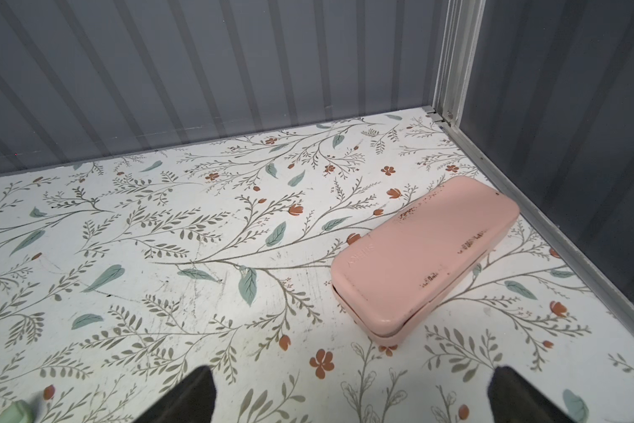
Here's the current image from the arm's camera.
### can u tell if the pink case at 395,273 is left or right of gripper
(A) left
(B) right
B

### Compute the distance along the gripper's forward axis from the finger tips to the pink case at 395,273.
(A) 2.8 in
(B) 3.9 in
B

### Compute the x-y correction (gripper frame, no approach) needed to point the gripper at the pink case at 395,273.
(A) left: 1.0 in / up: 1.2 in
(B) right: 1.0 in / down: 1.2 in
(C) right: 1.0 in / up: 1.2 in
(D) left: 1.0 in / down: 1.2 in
B

